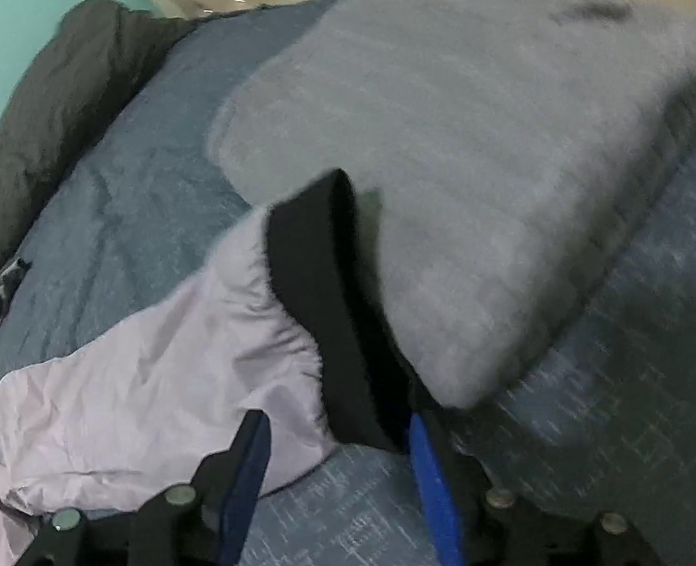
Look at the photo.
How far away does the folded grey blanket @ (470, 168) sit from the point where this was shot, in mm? 132
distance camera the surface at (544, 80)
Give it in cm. 12.7
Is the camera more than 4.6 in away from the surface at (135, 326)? Yes
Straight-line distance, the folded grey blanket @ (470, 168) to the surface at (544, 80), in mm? 51
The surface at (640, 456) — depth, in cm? 10.7
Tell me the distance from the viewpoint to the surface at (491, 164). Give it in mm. 127
